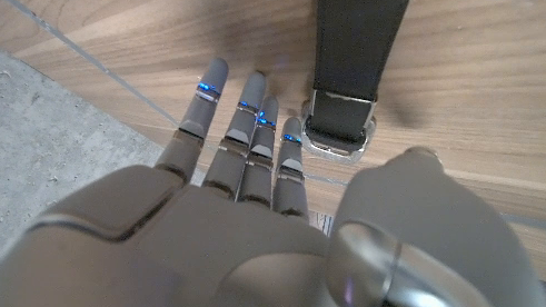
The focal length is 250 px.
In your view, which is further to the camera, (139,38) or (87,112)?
(87,112)

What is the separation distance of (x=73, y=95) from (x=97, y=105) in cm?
4.0

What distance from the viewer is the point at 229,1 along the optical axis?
0.12 meters

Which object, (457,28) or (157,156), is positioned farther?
(157,156)

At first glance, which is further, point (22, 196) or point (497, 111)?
point (22, 196)

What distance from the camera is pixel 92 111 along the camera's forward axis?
45.5cm

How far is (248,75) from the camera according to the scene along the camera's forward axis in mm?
177

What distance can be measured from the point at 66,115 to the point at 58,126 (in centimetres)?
2.1

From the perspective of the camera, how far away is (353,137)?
172mm

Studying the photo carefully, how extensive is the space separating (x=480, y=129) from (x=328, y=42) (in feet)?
0.34

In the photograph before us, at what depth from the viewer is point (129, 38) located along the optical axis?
19.2 centimetres

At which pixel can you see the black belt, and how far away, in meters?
[368,6], 0.096 meters

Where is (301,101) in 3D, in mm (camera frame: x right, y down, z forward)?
(21, -35, 182)

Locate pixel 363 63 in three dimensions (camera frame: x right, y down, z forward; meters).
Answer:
(0.044, -0.040, 0.121)

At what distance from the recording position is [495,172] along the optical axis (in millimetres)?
177

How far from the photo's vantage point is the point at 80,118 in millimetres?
441

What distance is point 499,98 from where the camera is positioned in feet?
0.39

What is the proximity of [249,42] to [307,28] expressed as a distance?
0.128ft
